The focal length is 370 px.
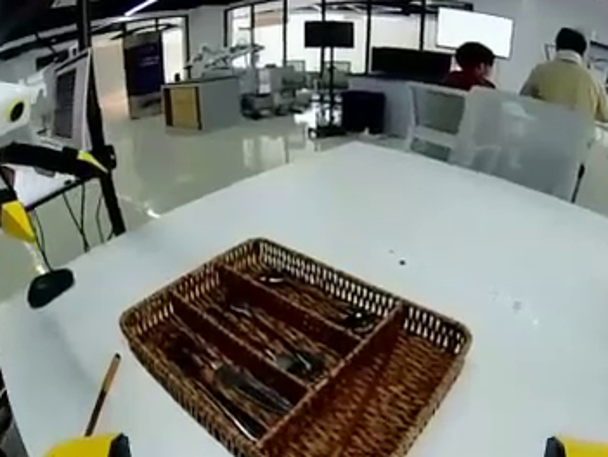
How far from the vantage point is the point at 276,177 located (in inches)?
37.96

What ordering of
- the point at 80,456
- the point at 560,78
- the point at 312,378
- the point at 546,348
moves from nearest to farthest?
1. the point at 80,456
2. the point at 312,378
3. the point at 546,348
4. the point at 560,78

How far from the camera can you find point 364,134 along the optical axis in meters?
4.642

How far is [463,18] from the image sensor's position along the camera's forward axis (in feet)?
8.024

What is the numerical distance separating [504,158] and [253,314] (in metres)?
1.040

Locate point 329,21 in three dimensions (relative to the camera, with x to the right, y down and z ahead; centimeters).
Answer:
(26.5, -253.9, 393.9)

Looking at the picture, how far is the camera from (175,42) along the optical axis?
6.250 metres

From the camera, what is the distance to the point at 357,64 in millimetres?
5758

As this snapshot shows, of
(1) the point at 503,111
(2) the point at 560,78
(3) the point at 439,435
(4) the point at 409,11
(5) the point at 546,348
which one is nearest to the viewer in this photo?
(3) the point at 439,435

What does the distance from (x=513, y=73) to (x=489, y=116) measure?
4090 millimetres

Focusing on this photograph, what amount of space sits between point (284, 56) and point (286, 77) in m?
0.741

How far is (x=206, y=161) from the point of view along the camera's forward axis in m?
3.898

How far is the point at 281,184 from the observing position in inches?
36.12

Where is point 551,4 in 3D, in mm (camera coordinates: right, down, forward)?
(3238, -3271, 3454)

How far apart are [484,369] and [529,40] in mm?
5271

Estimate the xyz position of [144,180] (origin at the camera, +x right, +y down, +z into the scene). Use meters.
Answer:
(-1.624, -0.523, 3.479)

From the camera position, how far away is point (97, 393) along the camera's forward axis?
1.171 feet

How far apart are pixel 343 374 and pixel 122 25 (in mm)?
7510

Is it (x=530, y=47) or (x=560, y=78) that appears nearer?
(x=560, y=78)

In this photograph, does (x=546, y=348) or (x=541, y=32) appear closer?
(x=546, y=348)

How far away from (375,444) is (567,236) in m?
0.761

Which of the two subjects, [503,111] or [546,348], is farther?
[503,111]

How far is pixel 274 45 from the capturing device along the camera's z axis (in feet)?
20.233
